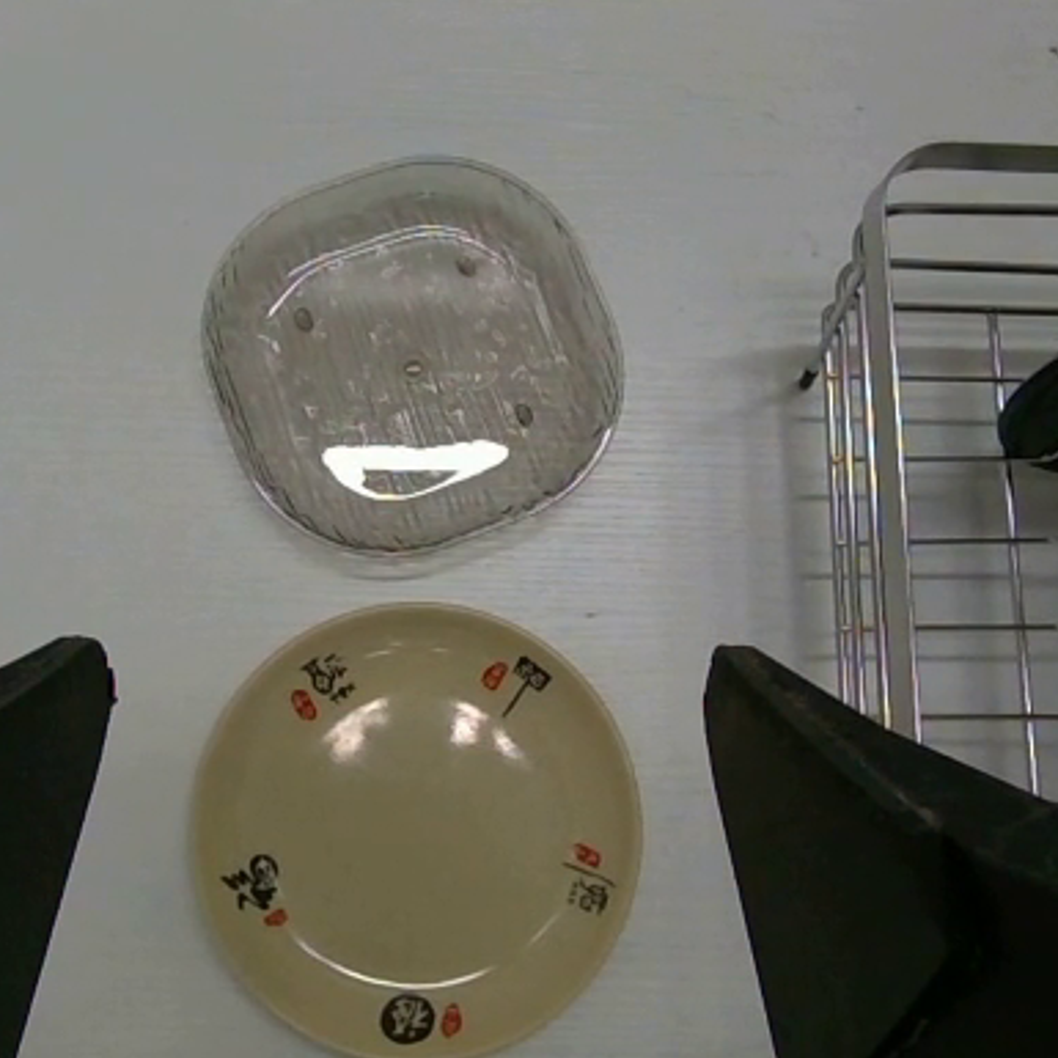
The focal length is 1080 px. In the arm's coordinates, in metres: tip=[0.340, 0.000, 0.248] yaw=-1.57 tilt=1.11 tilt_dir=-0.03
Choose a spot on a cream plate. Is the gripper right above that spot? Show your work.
Cream plate: at (419, 817)
Spot straight below the gripper: (387, 740)
Error right in the picture ≈ 0.011 m
Error up in the picture ≈ -0.026 m
Picture right, in the arm's axes = (cos(yaw), sin(yaw)) = (cos(-1.57), sin(-1.57)) = (0.001, -1.000)
Picture up, in the arm's axes = (-sin(yaw), cos(yaw)) = (1.000, 0.001)
Move = error right × picture right + error up × picture up = 0.011 × (0.001, -1.000) + (-0.026) × (1.000, 0.001) = (-0.026, -0.011) m
Target = tip + move = (0.340, 0.000) + (-0.026, -0.011) = (0.314, -0.011) m
Distance to move = √((-0.026)² + (-0.011)²) = 0.028 m
Lined up (within 0.02 m)? 0.028 ≥ 0.02, so no
